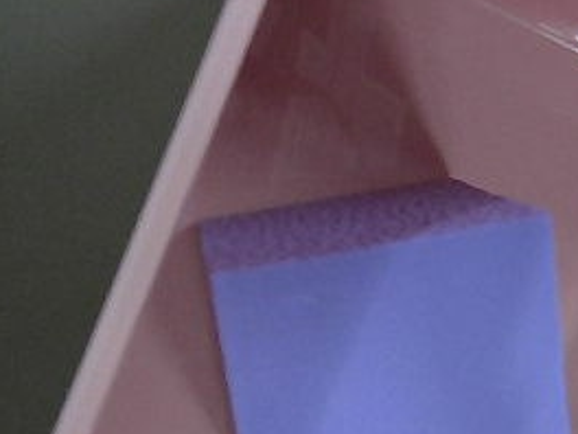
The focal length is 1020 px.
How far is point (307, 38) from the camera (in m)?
0.229
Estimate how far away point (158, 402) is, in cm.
23.7
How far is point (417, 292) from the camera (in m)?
0.182
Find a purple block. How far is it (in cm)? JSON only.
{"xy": [388, 318], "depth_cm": 18.2}
